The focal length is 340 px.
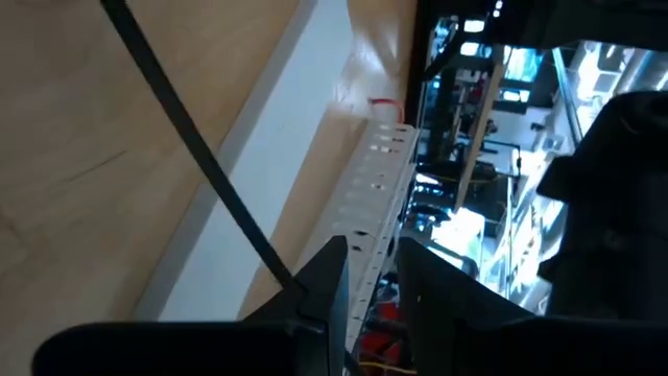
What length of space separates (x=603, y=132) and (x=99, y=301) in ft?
0.980

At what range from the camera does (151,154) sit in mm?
88

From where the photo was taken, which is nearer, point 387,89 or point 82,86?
point 82,86

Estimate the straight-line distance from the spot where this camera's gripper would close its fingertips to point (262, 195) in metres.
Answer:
0.059

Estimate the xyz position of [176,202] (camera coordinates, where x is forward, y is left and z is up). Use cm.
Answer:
(10.0, 4.7, -0.4)

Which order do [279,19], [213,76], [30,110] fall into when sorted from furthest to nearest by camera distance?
[279,19] → [213,76] → [30,110]

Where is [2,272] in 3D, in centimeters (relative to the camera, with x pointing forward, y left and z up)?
(6.2, 6.2, -1.5)

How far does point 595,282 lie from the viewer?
0.567ft

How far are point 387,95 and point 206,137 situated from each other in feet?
0.915

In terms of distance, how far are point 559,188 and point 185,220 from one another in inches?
9.60

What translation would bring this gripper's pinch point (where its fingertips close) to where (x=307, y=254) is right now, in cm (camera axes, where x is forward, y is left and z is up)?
(11.7, 2.9, -2.4)

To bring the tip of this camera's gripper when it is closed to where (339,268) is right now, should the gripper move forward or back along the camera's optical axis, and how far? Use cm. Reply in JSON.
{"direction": "back", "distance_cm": 3.1}

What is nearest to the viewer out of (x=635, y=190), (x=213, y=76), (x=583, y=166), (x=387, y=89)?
(x=213, y=76)

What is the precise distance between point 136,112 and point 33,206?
2.9 cm

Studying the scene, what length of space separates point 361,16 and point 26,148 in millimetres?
202

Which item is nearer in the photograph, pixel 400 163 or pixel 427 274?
pixel 427 274

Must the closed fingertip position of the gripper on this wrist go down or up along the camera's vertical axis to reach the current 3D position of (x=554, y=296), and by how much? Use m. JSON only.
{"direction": "down", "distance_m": 0.040}

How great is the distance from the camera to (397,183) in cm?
26.4

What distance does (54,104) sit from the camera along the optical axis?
6.4cm

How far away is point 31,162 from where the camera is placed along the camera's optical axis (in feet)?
0.205

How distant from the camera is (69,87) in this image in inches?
2.58

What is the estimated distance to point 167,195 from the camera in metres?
0.096

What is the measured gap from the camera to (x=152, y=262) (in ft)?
0.318

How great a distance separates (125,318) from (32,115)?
0.192ft

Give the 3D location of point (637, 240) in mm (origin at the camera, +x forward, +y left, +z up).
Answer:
(177, -160, -27)

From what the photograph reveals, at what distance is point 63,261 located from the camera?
7.2 cm

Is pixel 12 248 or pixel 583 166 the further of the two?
pixel 583 166
